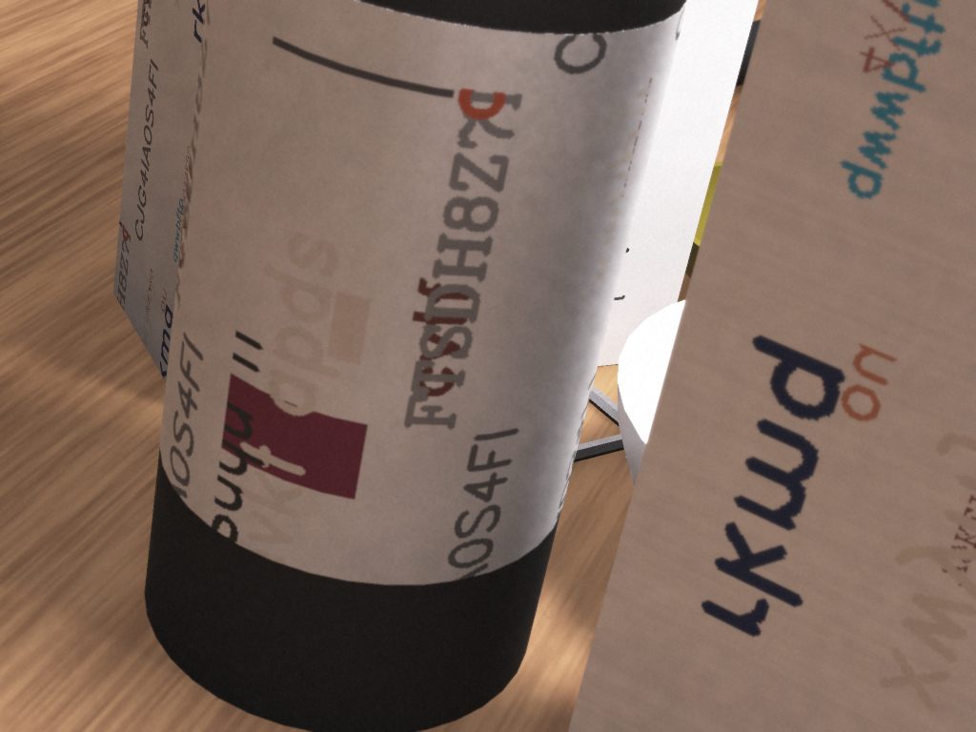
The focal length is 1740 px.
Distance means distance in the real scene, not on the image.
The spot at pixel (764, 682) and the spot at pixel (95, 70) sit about 42.3 centimeters from each other.
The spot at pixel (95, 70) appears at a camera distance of 63.9 centimeters.
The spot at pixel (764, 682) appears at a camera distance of 29.8 centimeters.
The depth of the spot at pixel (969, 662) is 27.6 centimeters.
